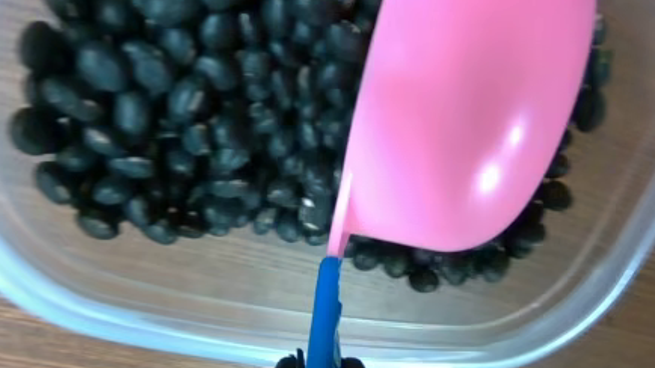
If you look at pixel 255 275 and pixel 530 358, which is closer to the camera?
pixel 255 275

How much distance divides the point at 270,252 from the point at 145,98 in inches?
3.74

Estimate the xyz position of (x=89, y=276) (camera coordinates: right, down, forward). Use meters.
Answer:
(-0.084, 0.033, 0.170)

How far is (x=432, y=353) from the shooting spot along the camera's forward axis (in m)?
0.224

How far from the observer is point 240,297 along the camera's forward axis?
0.189 m

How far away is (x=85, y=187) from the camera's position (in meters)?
0.102

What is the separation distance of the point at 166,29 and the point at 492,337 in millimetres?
202

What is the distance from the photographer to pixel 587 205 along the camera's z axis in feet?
0.704

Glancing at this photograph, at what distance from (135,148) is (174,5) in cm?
3.1

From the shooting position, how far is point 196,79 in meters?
0.100

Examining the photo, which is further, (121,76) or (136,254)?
(136,254)

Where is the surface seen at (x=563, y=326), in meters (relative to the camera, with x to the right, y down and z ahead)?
(0.117, 0.071, 0.240)

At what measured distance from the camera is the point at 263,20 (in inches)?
3.98

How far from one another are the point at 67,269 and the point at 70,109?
9.4 centimetres

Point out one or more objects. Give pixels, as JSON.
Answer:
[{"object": "pink scoop", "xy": [470, 91]}]

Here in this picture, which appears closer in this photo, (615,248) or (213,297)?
(213,297)

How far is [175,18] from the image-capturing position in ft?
0.311

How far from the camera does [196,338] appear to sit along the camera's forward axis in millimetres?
190
